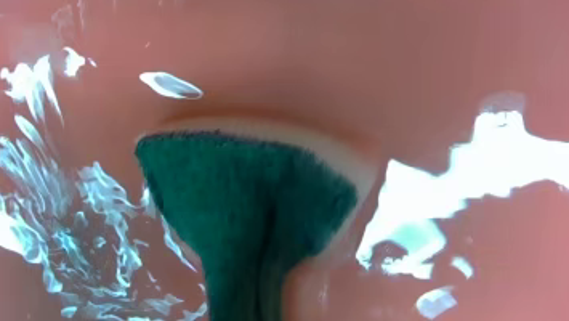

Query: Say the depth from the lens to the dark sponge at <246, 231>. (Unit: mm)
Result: 114 mm
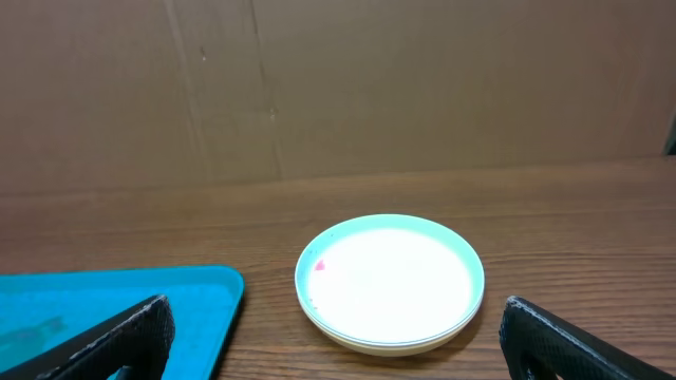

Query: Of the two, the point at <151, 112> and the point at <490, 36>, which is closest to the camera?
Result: the point at <490, 36>
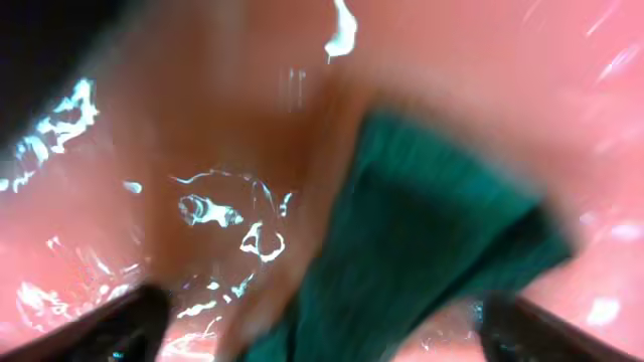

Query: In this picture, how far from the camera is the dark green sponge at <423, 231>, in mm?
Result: 87 mm
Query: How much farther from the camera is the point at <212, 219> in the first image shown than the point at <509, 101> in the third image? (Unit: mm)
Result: 45 mm
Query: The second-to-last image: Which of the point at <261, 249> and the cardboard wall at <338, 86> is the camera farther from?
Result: the cardboard wall at <338, 86>
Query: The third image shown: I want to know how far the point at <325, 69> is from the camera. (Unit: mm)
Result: 67 mm
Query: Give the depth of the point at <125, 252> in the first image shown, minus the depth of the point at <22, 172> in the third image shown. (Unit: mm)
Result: 52 mm
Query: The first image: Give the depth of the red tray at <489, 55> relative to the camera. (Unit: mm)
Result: 123 mm
